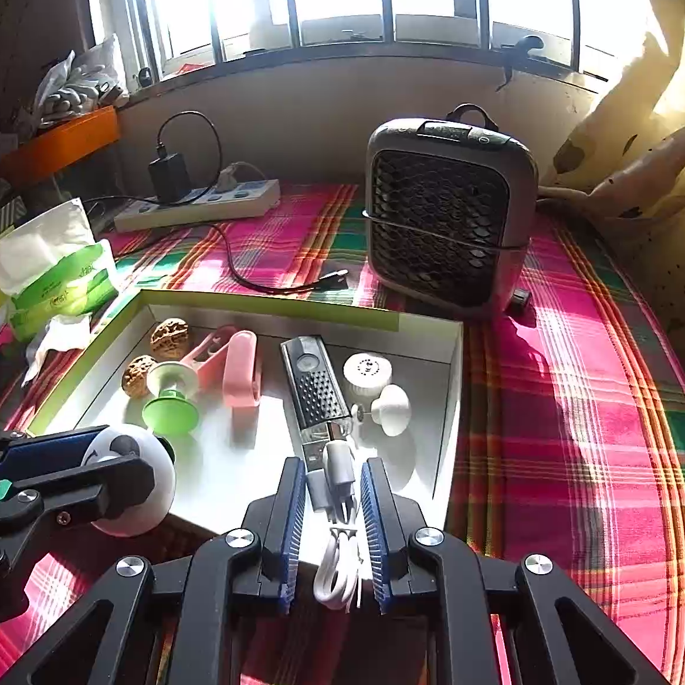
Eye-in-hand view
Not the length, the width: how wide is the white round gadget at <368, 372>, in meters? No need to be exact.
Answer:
~0.03 meters
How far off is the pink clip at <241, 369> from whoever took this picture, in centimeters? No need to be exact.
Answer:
~20 centimeters
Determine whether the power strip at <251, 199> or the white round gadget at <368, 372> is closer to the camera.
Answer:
the white round gadget
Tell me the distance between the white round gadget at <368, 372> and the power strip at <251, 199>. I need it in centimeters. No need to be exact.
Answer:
~31 centimeters
